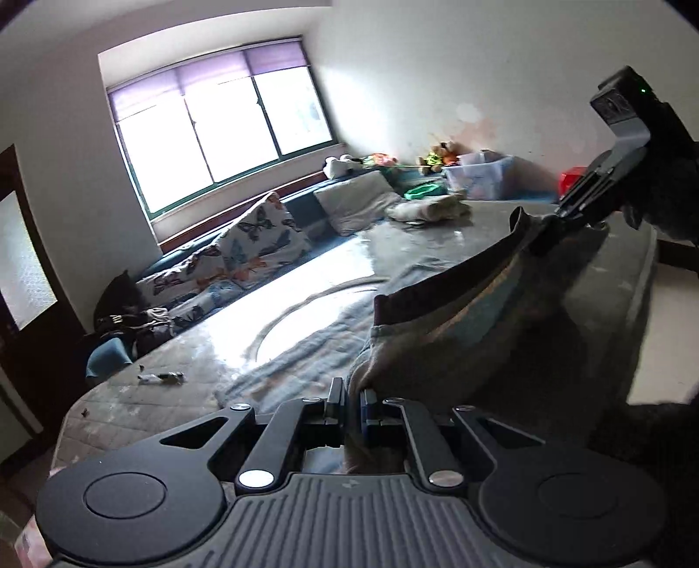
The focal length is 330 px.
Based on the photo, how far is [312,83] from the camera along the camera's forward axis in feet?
9.462

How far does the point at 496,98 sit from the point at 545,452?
2.307m

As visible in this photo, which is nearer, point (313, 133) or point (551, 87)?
point (551, 87)

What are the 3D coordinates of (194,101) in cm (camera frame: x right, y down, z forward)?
(-147.6, -191.8, 233.7)

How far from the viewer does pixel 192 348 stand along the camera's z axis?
588 mm

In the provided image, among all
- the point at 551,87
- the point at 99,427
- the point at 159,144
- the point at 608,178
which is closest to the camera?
the point at 608,178

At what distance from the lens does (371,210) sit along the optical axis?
2.310m

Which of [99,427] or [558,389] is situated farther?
[99,427]

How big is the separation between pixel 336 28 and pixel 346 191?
1.756 metres

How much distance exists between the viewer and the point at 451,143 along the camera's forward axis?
216.4 centimetres

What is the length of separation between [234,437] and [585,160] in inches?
84.41

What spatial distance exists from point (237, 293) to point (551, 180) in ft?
6.865

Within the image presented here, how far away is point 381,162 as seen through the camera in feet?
8.595

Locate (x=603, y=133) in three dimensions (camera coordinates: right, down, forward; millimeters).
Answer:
(1420, -978, 1222)

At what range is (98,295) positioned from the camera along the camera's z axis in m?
1.723

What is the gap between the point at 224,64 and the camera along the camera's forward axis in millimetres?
2329

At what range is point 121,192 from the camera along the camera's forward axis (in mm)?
1685
